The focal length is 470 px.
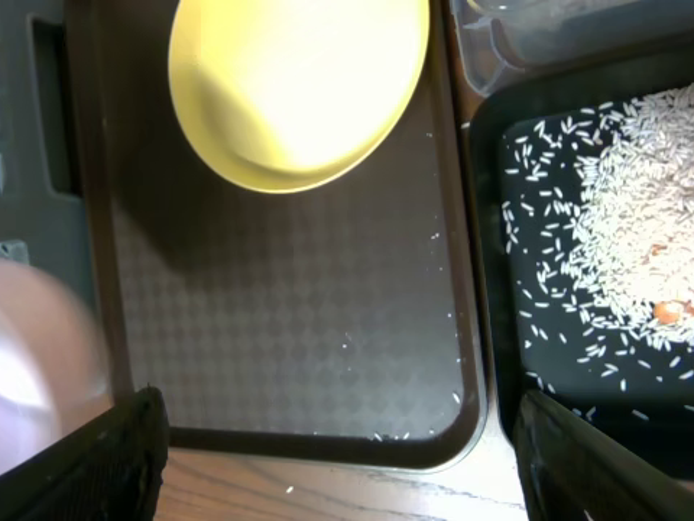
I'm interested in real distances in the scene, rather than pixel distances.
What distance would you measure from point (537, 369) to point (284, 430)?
0.175 metres

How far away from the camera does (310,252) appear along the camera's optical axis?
0.314m

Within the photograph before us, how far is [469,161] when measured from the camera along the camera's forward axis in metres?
0.266

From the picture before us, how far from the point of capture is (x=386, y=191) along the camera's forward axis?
0.290m

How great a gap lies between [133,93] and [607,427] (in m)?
0.397

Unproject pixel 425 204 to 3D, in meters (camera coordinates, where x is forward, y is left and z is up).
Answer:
(0.281, -0.047, 0.033)

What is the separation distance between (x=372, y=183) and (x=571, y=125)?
0.115 m

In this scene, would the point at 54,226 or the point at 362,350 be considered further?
the point at 54,226

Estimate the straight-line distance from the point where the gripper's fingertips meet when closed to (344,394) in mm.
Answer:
222

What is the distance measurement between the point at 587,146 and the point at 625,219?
0.138 ft

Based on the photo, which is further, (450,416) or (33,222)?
(33,222)

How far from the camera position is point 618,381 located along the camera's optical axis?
0.815 ft

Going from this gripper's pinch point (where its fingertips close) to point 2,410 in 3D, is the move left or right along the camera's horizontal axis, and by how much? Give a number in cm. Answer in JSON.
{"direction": "left", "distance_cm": 17.3}

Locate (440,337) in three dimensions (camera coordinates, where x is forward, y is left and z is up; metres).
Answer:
(0.283, -0.056, -0.046)

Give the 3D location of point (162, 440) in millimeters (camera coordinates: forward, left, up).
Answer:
(94, 37, -37)

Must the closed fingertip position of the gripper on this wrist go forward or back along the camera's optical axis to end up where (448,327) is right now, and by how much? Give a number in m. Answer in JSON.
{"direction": "forward", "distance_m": 0.185}

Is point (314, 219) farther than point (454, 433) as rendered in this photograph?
Yes

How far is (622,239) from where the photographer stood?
24.2cm

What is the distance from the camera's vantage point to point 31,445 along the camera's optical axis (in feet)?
0.756

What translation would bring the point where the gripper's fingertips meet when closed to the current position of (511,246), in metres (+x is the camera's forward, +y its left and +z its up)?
(0.171, -0.095, 0.042)

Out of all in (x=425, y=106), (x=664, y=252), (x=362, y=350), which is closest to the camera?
(x=664, y=252)

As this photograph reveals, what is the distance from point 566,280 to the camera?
256 millimetres

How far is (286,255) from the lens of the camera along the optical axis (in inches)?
12.64

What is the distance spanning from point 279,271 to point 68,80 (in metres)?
0.261

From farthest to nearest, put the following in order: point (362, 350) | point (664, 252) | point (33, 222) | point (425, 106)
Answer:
1. point (33, 222)
2. point (362, 350)
3. point (425, 106)
4. point (664, 252)

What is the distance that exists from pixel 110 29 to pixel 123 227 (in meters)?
0.161

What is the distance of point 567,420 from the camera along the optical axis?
0.260 ft
